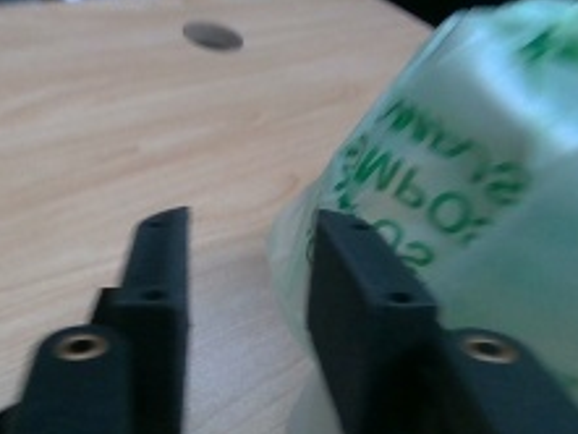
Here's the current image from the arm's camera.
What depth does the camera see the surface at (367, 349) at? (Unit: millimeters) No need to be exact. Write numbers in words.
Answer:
seventy-seven millimetres
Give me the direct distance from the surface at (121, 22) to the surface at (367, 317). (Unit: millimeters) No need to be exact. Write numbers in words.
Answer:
four hundred fourteen millimetres
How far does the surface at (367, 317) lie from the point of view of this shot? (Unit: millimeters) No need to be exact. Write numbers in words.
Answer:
seventy-seven millimetres
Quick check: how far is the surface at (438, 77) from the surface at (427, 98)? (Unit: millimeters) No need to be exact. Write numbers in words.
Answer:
four millimetres
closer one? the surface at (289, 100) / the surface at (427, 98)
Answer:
the surface at (427, 98)
